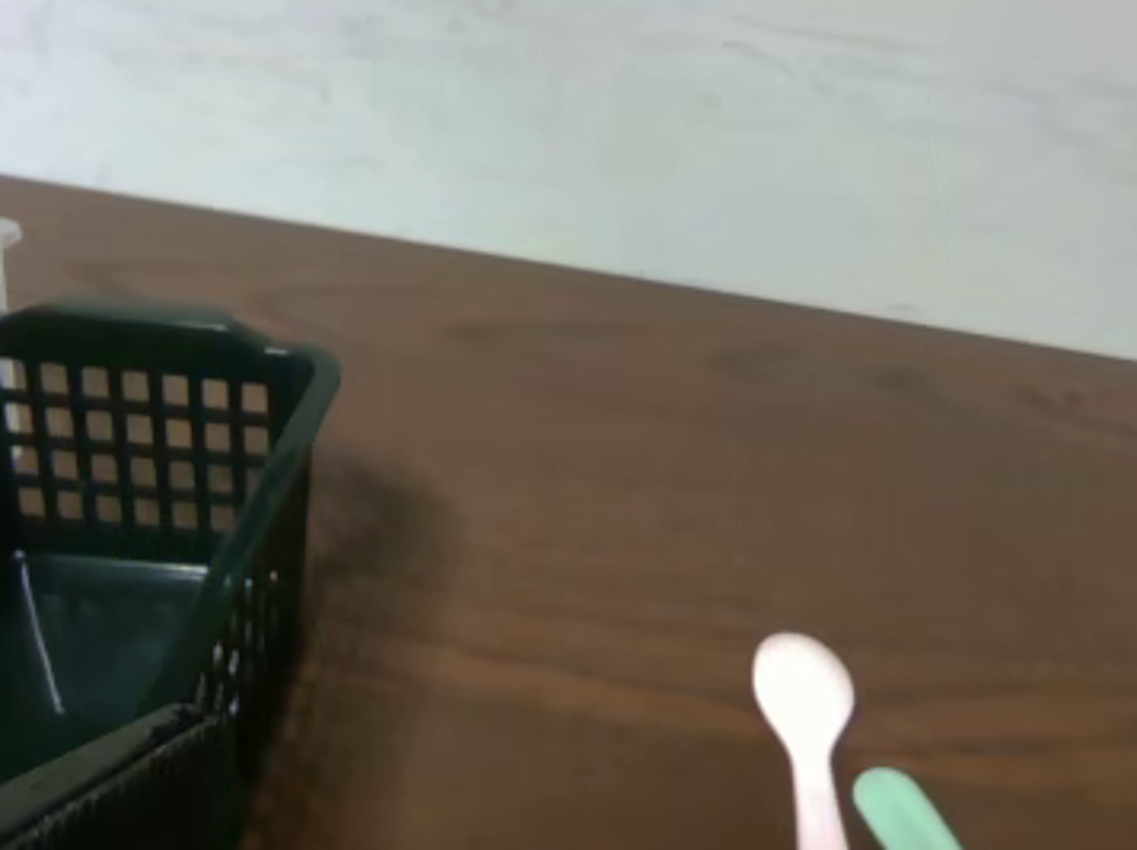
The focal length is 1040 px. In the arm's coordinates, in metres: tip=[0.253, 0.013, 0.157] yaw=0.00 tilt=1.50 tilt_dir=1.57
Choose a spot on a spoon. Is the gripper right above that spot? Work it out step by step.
Spoon: at (813, 781)
Where the gripper would land: below the picture
Error right in the picture ≈ 0.045 m
Error up in the picture ≈ 0.157 m
Picture right, in the arm's axes = (cos(yaw), sin(yaw)) = (cos(0.00), sin(0.00)) = (1.000, 0.000)
Picture up, in the arm's axes = (-sin(yaw), cos(yaw)) = (0.000, 1.000)
Move = error right × picture right + error up × picture up = 0.045 × (1.000, 0.000) + 0.157 × (0.000, 1.000) = (0.045, 0.157) m
New position = tip + move = (0.253, 0.013) + (0.045, 0.157) = (0.298, 0.170) m
Distance to move = √(0.045² + 0.157²) = 0.163 m
Lined up (within 0.02 m)? 0.163 ≥ 0.02, so no
